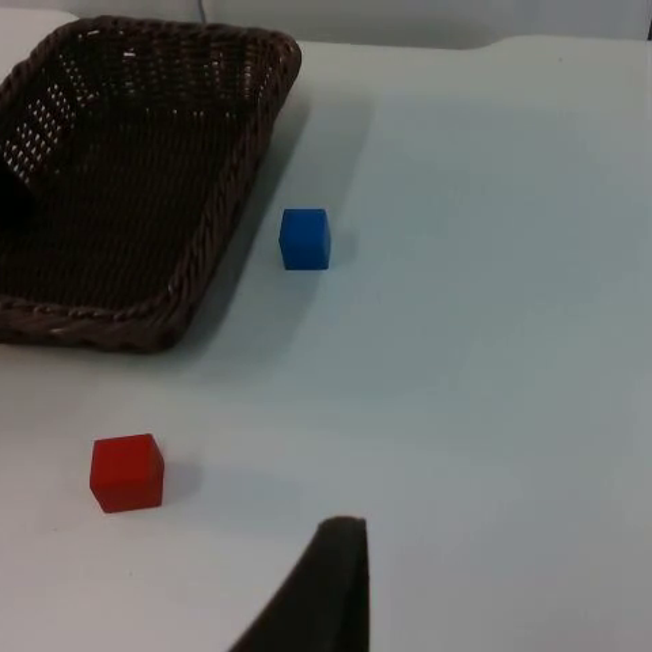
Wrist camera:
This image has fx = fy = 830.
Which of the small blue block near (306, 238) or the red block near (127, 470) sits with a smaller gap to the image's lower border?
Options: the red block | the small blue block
the red block
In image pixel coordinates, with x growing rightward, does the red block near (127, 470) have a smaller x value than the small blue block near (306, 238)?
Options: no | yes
yes
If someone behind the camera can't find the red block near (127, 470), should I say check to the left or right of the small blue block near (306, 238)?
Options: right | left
left
